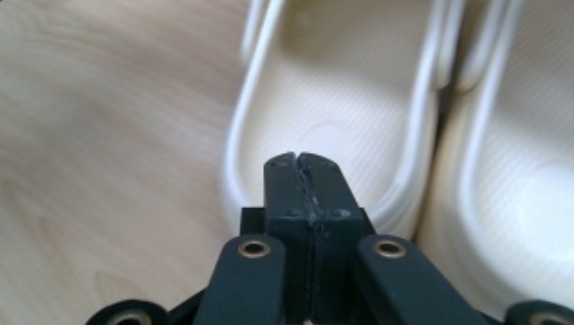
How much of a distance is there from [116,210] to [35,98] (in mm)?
139

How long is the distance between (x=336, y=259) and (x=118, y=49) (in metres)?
0.293

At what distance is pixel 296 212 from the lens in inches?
3.20

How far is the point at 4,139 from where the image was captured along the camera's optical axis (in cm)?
27.4

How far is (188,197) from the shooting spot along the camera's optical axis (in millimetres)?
225

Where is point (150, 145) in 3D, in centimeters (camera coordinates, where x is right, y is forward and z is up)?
(-8.8, 25.0, 1.1)

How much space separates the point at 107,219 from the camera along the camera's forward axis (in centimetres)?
22.5

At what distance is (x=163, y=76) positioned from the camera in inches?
11.12

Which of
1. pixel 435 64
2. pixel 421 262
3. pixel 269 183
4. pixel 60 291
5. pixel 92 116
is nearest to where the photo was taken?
pixel 421 262

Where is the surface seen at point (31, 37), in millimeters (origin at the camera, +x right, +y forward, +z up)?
(-229, 339, 113)

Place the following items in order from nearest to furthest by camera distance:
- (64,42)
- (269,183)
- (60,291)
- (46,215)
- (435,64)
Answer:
(269,183) → (435,64) → (60,291) → (46,215) → (64,42)

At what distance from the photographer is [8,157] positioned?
0.868 feet

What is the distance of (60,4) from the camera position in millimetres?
359

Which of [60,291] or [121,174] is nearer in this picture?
[60,291]

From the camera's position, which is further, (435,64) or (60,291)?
(60,291)

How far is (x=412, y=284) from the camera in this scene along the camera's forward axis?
0.063 metres

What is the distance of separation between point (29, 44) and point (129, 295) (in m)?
0.263

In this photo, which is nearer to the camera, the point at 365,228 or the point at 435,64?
the point at 365,228

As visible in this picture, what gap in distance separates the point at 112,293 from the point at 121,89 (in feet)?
0.494

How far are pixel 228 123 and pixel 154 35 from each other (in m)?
0.120

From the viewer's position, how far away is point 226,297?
59mm

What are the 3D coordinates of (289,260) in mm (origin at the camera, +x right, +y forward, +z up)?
(0, 80, -20)
